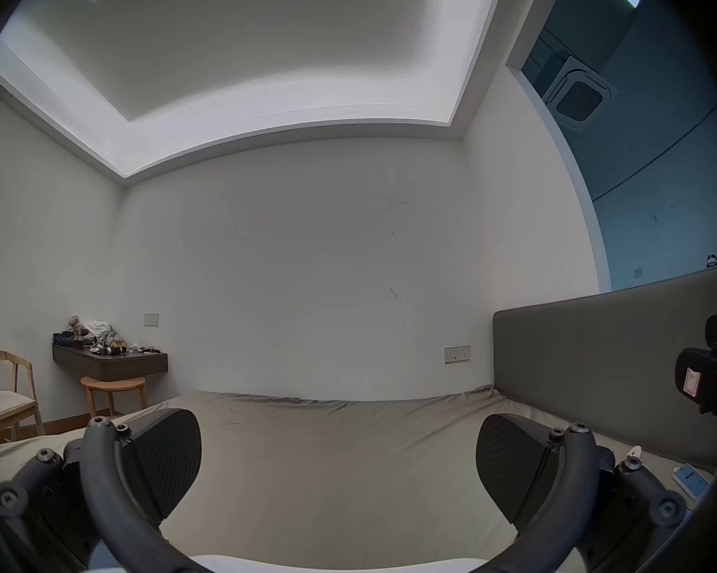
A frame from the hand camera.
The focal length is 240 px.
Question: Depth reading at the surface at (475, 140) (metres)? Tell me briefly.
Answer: Depth: 1.46 m.

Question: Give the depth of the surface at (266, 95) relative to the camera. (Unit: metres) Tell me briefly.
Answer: The depth is 1.35 m.

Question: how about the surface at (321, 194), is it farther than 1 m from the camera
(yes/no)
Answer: Yes

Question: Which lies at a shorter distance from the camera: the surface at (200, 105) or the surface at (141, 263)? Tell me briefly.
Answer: The surface at (200, 105) is closest.

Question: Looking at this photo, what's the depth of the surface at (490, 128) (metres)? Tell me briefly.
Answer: Close to 1.24 m.

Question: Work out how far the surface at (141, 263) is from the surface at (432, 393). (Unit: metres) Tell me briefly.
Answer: Looks like 2.42 m.

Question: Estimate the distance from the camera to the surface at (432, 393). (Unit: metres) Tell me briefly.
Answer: About 1.35 m from the camera.

